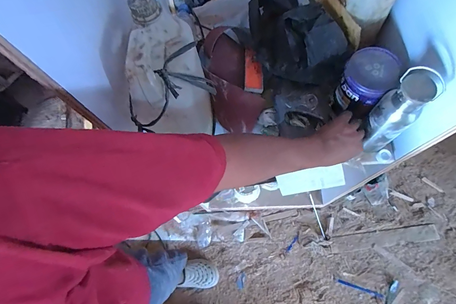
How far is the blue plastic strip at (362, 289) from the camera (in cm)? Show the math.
Edges: (335, 279), (382, 297)
Physical span ≈ 23.1 cm
Span in pixels = √((382 − 335)² + (297 − 279)²) = 50 px
Focal length ≈ 280 px
Distance from the camera = focal length × physical span ÷ span in pixels = 280 × 23.1 ÷ 50 = 129.4 cm
